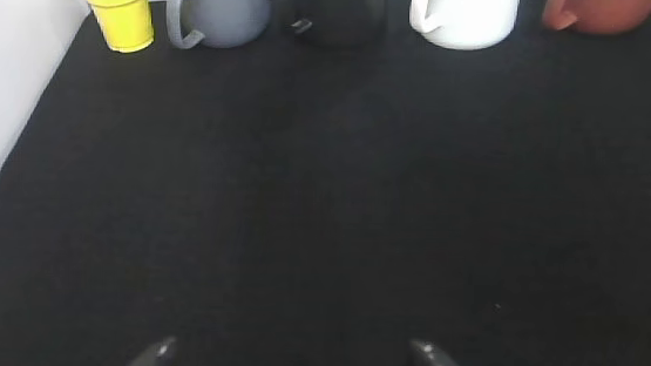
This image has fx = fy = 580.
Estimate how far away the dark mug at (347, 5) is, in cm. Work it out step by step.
True size ≈ 9.6 cm
Opposite edges: (280, 5), (385, 5)
Size in the image = 385 - 280 = 105 px
Depth = focal length × true size / size in the image = 580 × 9.6 / 105 = 53.0 cm
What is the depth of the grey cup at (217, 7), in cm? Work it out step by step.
True size ≈ 10.2 cm
Opposite edges: (167, 7), (270, 7)
Size in the image = 270 - 167 = 103 px
Depth = focal length × true size / size in the image = 580 × 10.2 / 103 = 57.4 cm
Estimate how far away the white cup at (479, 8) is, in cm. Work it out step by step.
True size ≈ 9.0 cm
Opposite edges: (411, 8), (516, 8)
Size in the image = 516 - 411 = 105 px
Depth = focal length × true size / size in the image = 580 × 9.0 / 105 = 49.7 cm
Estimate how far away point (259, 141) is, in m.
0.451
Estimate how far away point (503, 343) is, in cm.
30.9
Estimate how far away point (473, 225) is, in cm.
36.9
